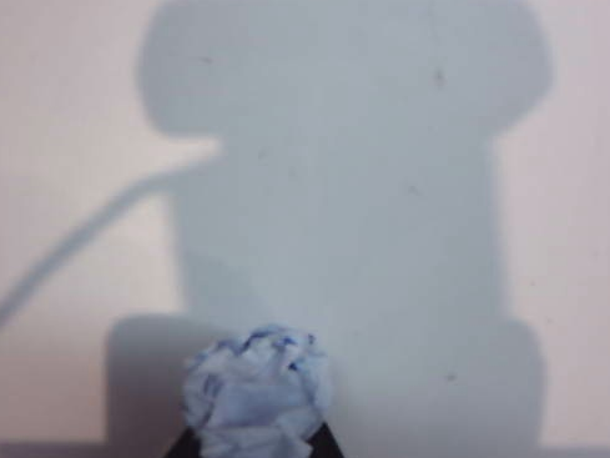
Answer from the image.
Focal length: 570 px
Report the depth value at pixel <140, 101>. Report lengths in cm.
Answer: 12.0
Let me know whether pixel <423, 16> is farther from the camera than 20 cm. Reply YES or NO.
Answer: NO.
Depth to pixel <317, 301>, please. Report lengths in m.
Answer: 0.124
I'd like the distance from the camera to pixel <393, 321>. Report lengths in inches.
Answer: 4.9
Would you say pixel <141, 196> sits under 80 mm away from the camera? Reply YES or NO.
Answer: NO.
